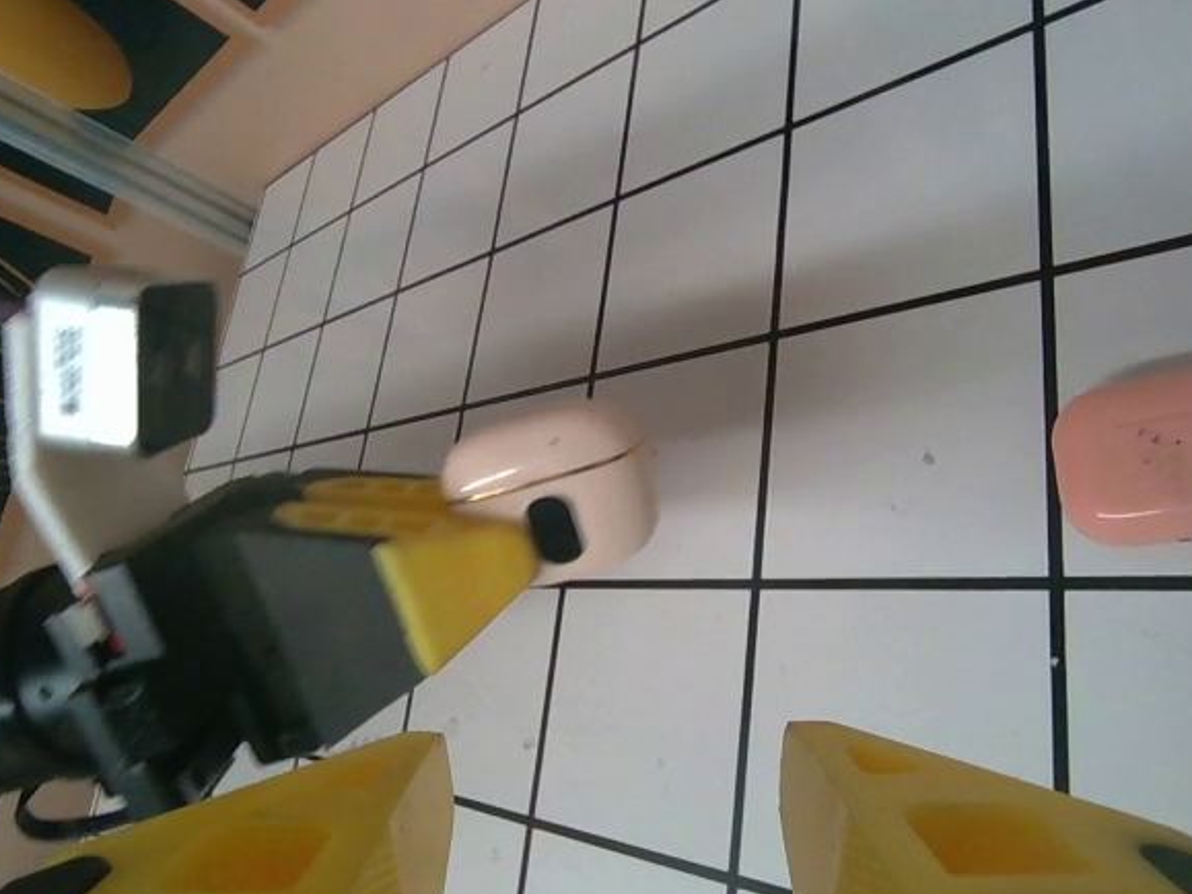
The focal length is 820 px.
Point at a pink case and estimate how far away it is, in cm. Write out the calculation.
Position in the image: (1151, 450)
Edges: (1150, 375), (1164, 540)
Span in the image = √((1164 − 1150)² + (540 − 375)²) = 166 px
True span ≈ 4.4 cm
Distance = focal length × true span ÷ span in the image = 820 × 4.4 ÷ 166 = 21.7 cm
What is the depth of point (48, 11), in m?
0.623
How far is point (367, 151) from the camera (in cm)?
66.1
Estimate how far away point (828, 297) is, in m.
0.314
